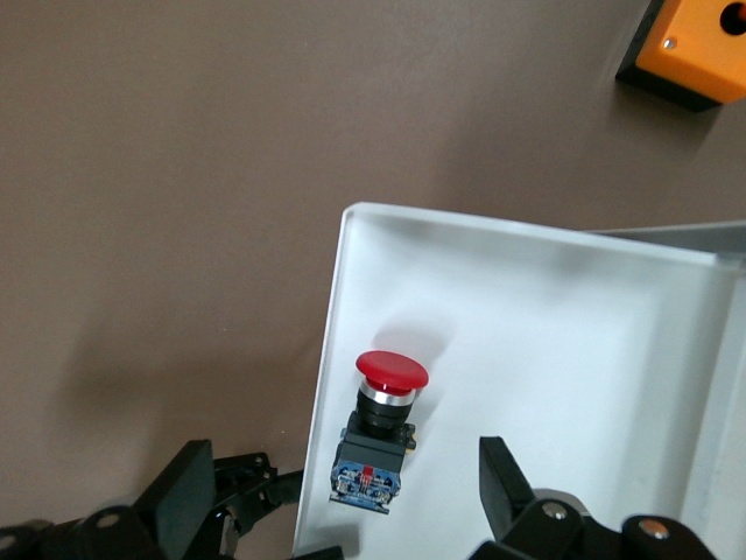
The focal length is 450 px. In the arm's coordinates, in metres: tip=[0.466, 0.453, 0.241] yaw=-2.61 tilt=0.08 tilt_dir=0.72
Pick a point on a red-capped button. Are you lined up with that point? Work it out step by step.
Red-capped button: at (394, 373)
Where the gripper would land: (364, 378)
Error right in the image ≈ 0.015 m
Error up in the image ≈ 0.004 m
Image right, in the arm's axes = (cos(yaw), sin(yaw)) = (cos(-2.61), sin(-2.61)) = (-0.862, -0.507)
Image up, in the arm's axes = (-sin(yaw), cos(yaw)) = (0.507, -0.862)
Move = error right × image right + error up × image up = 0.015 × (-0.862, -0.507) + 0.004 × (0.507, -0.862) = (-0.011, -0.011) m
Target = tip + move = (0.466, 0.453) + (-0.011, -0.011) = (0.455, 0.442) m
Distance to move = √((-0.011)² + (-0.011)²) = 0.016 m
Lined up (within 0.02 m)? 0.016 < 0.02, so yes
